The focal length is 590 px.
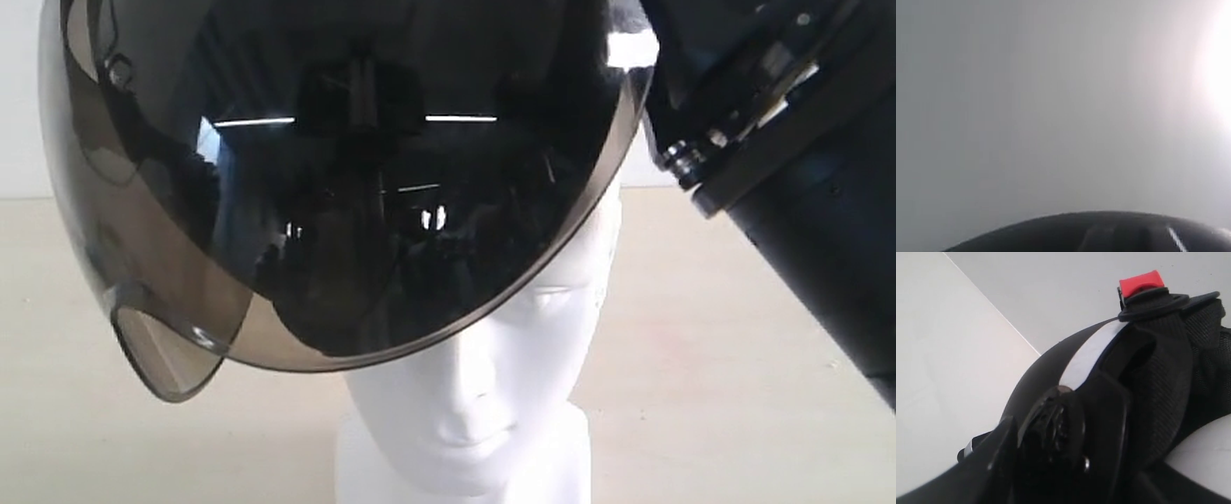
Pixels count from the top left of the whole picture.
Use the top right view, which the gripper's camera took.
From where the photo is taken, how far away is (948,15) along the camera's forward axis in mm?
556

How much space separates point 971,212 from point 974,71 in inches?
5.66

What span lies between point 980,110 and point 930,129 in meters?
0.064

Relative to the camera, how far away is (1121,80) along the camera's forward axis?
0.854 metres

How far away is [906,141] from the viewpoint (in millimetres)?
541

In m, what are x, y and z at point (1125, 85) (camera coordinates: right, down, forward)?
(0.090, -0.059, 0.867)

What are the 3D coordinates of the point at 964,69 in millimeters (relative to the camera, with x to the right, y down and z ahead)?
(-93, -53, 582)

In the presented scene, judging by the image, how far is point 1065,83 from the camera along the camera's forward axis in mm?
730

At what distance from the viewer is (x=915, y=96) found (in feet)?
1.776

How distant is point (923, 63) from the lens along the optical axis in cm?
54.1

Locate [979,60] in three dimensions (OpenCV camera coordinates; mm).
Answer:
(-81, -64, 595)

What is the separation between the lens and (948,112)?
1.884 ft

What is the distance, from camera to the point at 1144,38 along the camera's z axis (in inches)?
35.30

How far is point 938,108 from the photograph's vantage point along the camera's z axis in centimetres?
56.4
